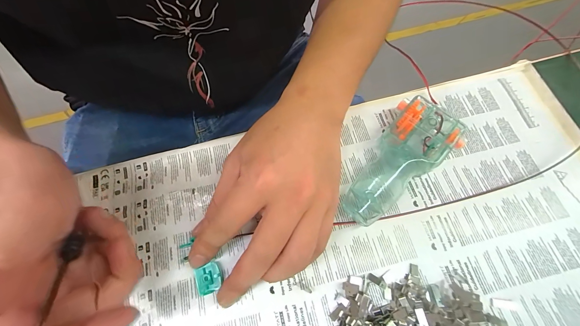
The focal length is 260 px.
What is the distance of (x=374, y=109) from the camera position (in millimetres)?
251

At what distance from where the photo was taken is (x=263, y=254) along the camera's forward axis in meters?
0.164

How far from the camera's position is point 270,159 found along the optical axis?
0.162 metres

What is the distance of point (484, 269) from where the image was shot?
0.198 metres

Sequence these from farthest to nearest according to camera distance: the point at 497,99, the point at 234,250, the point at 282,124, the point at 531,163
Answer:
the point at 497,99
the point at 531,163
the point at 234,250
the point at 282,124

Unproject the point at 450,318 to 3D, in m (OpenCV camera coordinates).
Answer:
(0.112, 0.109, 0.182)

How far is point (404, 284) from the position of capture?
0.630 ft

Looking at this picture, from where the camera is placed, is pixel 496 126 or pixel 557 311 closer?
pixel 557 311

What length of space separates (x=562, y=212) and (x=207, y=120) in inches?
14.47

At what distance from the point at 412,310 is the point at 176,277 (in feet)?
0.566

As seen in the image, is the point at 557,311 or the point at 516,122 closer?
the point at 557,311

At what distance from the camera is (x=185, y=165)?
0.762 ft

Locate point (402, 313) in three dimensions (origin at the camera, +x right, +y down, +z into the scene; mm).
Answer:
(79, 105, 181)

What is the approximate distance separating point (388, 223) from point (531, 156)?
147mm

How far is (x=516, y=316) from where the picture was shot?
0.186m

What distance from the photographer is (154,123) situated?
0.327 metres

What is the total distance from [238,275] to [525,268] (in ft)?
0.704

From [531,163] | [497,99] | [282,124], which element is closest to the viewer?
[282,124]

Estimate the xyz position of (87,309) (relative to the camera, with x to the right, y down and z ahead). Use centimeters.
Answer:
(-11.4, 8.3, 14.6)

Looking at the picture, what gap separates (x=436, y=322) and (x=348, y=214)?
9.1 cm

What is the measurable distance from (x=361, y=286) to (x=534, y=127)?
21.9 centimetres

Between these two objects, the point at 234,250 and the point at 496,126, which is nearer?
the point at 234,250

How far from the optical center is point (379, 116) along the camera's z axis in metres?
0.247
